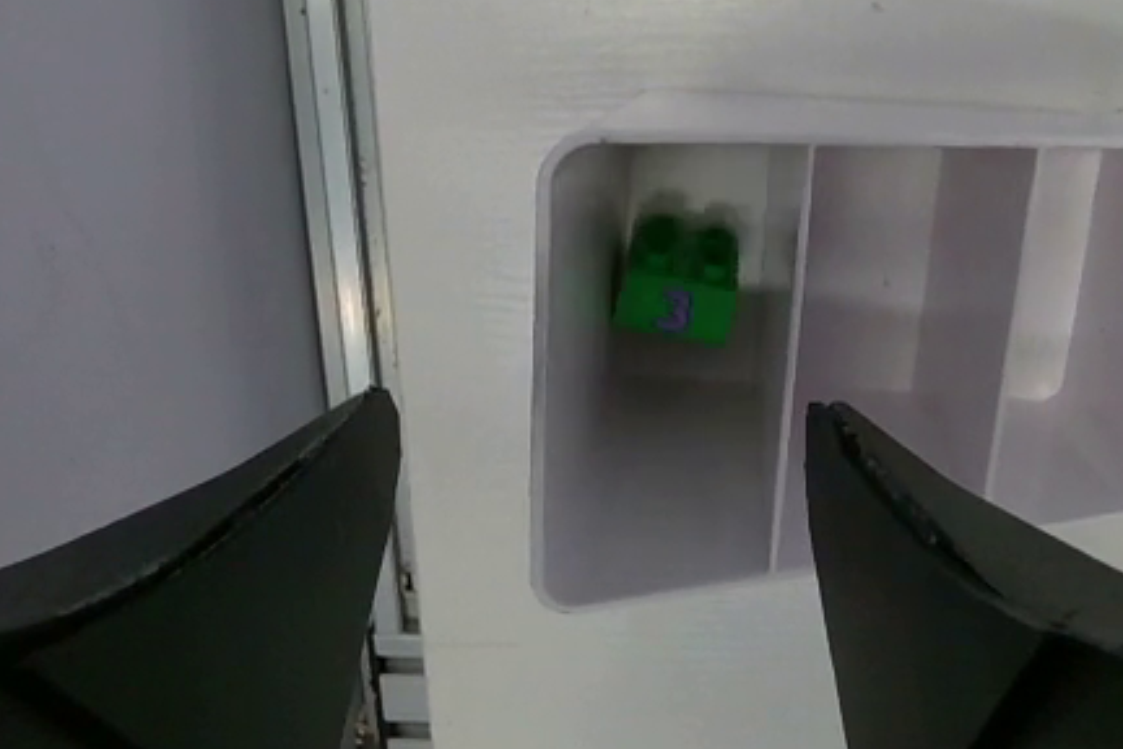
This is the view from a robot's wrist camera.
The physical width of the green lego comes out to 3 cm.
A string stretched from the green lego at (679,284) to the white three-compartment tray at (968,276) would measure 8 cm.
